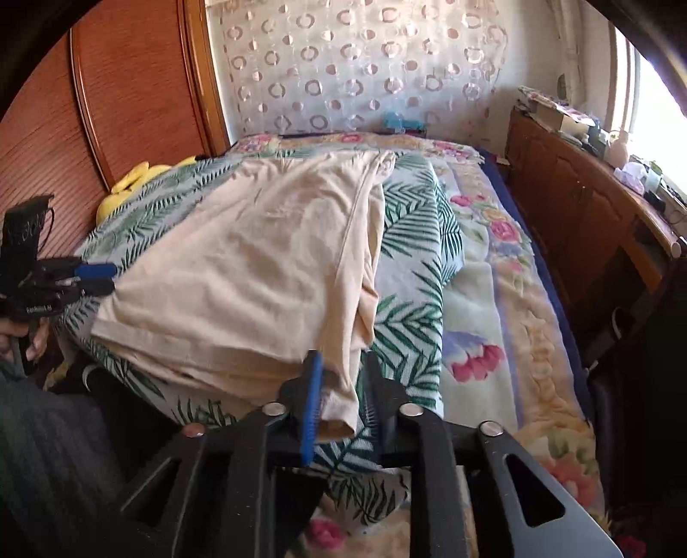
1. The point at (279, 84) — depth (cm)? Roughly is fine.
164 cm
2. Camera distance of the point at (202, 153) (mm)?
1244 mm
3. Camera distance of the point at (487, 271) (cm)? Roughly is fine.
54 cm
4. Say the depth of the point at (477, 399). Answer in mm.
362 mm
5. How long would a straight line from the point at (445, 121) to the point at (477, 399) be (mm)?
2051 mm
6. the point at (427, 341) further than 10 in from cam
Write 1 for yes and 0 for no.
0
